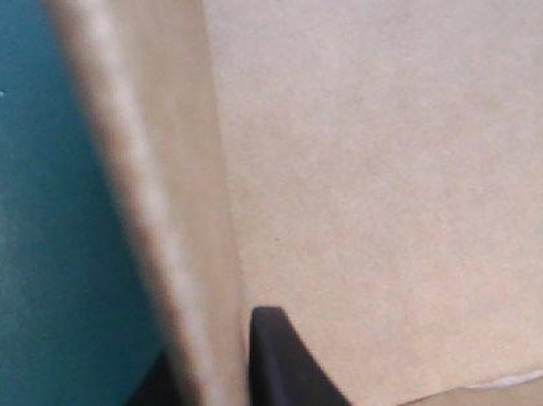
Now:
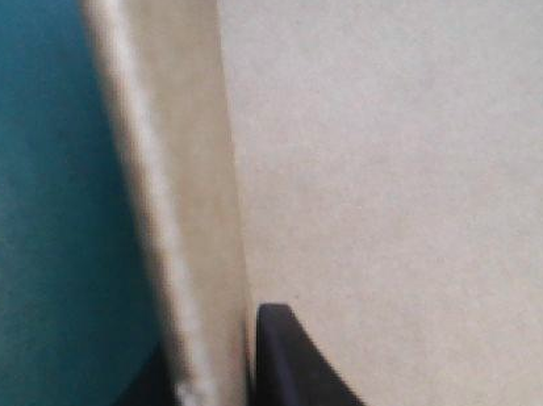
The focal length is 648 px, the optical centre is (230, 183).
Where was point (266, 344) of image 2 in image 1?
on the gripper
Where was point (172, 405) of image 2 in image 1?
on the gripper
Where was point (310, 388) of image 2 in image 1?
on the gripper
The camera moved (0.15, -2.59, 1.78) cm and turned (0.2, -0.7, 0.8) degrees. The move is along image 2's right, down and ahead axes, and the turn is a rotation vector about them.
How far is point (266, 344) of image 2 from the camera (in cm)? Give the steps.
In image 1: it moves with the camera, so can't triangulate
Estimated depth ≈ 10.0 cm
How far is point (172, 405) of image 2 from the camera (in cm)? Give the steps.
In image 1: it moves with the camera, so can't triangulate
Estimated depth ≈ 8.3 cm
